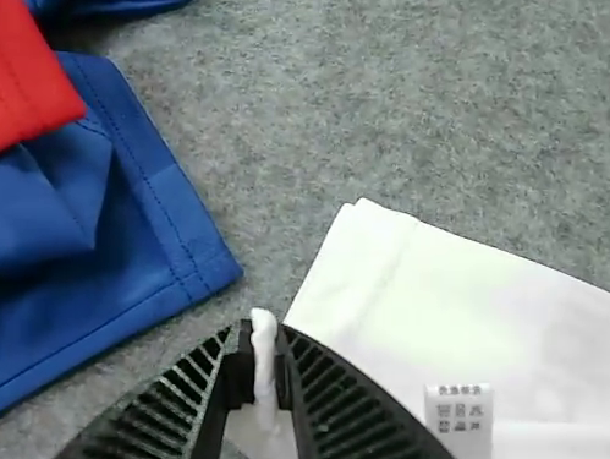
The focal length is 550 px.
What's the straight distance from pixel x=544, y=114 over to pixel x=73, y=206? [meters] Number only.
0.164
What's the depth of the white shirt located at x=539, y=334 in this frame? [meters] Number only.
0.157
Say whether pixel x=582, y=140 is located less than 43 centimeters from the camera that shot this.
yes
